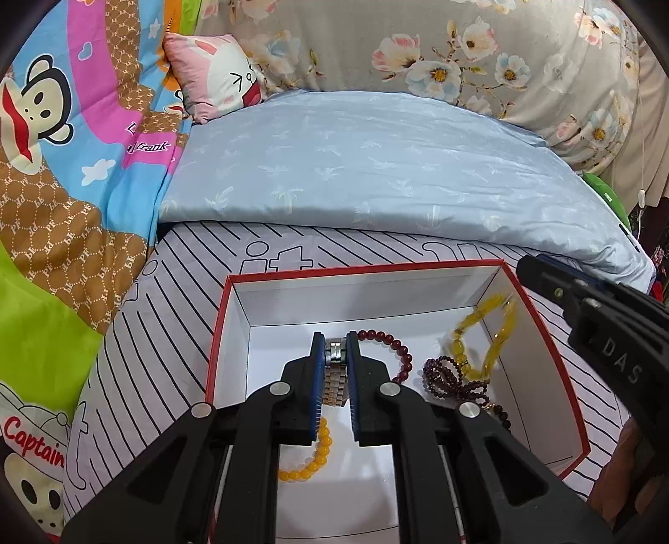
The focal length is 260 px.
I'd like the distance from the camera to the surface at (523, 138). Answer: ~732 millimeters
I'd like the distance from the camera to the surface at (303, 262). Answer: ~275 millimeters
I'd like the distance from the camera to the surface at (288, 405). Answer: ~70 millimeters
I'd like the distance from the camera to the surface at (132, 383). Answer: ~161 millimeters
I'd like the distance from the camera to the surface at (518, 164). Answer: ~499 millimeters
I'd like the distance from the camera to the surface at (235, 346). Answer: ~170 millimeters
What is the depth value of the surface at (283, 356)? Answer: ~199 millimeters
